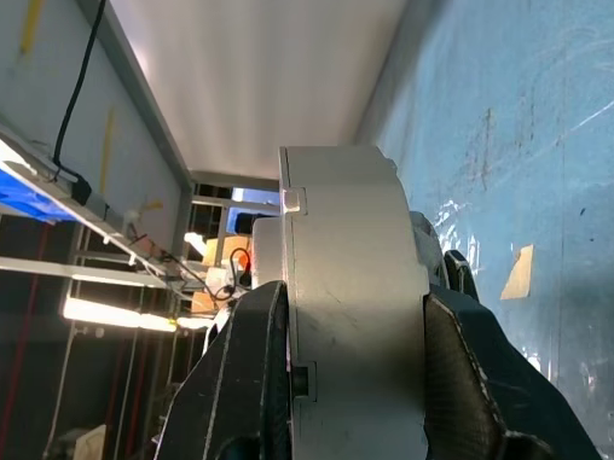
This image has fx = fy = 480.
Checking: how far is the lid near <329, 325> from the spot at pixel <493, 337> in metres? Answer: about 0.028 m
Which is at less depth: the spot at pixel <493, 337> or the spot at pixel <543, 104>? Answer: the spot at pixel <493, 337>
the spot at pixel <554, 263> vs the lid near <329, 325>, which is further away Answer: the spot at pixel <554, 263>
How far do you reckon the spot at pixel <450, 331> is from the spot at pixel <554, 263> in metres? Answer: about 0.164 m
